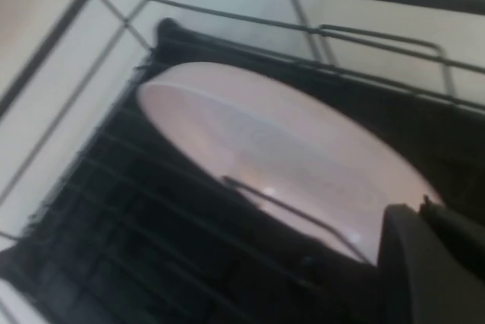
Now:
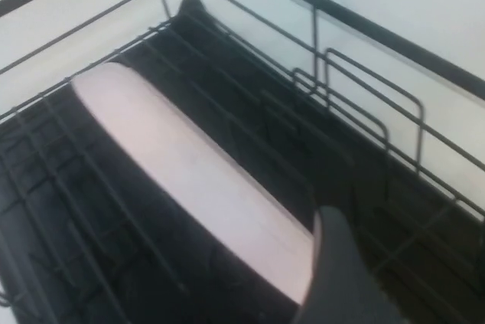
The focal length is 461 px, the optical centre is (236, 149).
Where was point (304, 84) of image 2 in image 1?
[305, 63]
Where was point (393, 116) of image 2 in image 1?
[406, 56]
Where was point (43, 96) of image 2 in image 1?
[67, 174]
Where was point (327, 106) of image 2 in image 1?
[336, 74]
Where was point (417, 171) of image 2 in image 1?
[454, 104]
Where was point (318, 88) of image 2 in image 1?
[321, 61]
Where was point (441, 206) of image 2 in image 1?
out of view
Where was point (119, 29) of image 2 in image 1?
[108, 81]
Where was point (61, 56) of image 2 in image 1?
[67, 130]
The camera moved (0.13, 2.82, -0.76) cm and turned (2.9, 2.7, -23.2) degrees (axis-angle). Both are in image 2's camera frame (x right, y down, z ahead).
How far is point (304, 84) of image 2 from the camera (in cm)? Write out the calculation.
Match in image 1: (305, 63)
Lens distortion: small
With the camera's turn undone = (305, 63) rotated by (-2.9, -2.7, 23.2) degrees = (306, 116)
Parallax in y = 116 − 84 = 32 px
Pixels from centre = 116 − 149 = -33 px
Depth = (focal length × move down − pixels from centre × move ahead) ÷ parallax = (461 × 2.82 − (-33) × (-0.76)) ÷ 32 = (1300.02 − 25.08) ÷ 32 = 1274.94 ÷ 32 = 39.8 cm
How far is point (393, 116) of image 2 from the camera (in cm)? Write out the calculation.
Match in image 1: (406, 56)
Lens distortion: small
With the camera's turn undone = (406, 56) rotated by (-2.9, -2.7, 23.2) degrees = (399, 149)
Parallax in y = 149 − 116 = 33 px
Pixels from centre = 149 − 149 = 0 px
Depth = (focal length × move down − pixels from centre × move ahead) ÷ parallax = (461 × 2.82 − 0 × (-0.76)) ÷ 33 = (1300.02 − 0) ÷ 33 = 1300.02 ÷ 33 = 39.4 cm
